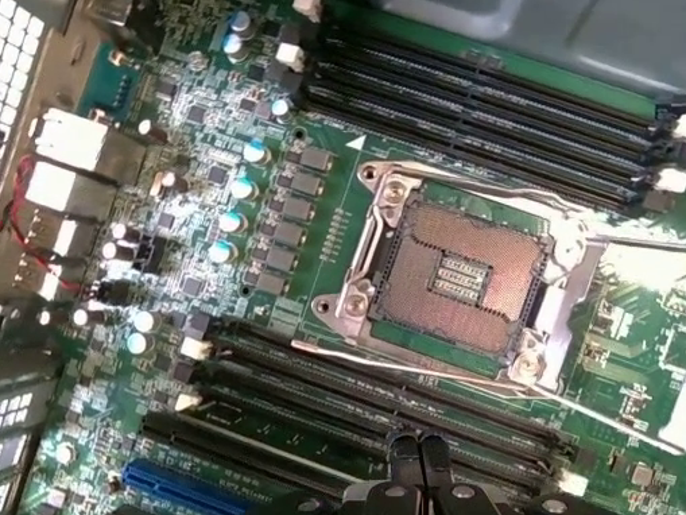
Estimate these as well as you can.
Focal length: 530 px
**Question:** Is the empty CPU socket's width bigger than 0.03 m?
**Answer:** Yes.

